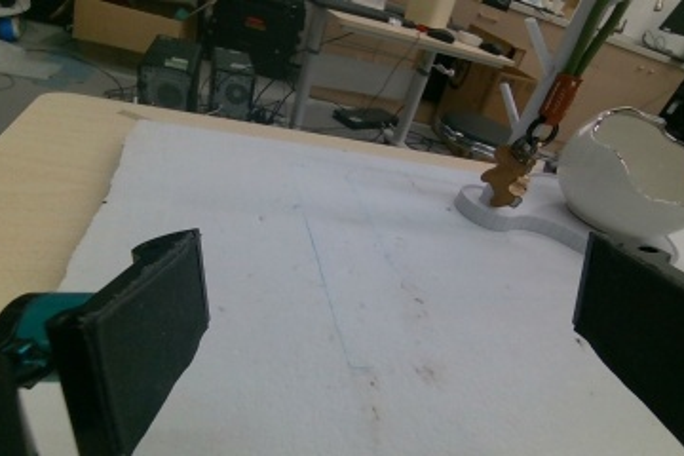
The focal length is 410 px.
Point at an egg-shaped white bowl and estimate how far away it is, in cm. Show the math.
Location: (627, 194)
Opposite edges: (581, 129), (680, 228)
Apparent span = sqrt((680 - 581)^2 + (228 - 129)^2) = 140 px
Real span ≈ 12.4 cm
Depth = focal length * real span / apparent span = 410 * 12.4 / 140 = 36.3 cm
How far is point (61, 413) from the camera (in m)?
0.145
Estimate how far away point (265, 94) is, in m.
2.302
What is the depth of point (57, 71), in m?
1.922
